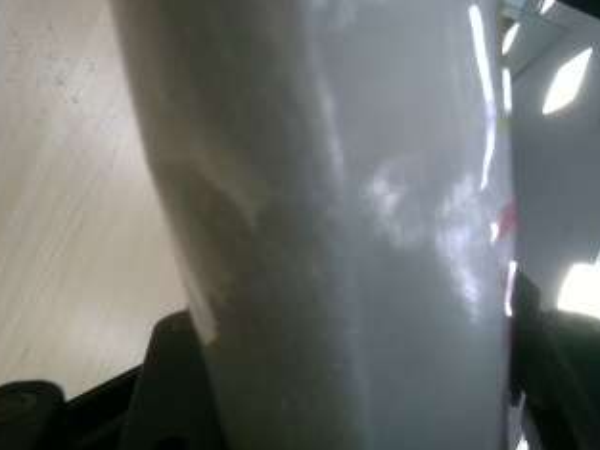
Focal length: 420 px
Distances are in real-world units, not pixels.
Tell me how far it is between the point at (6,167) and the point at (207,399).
18.6 centimetres.
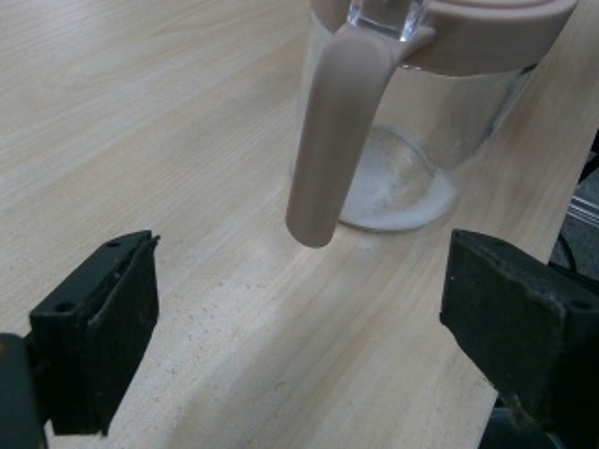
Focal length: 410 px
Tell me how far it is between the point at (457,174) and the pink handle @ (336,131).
8.1 centimetres.
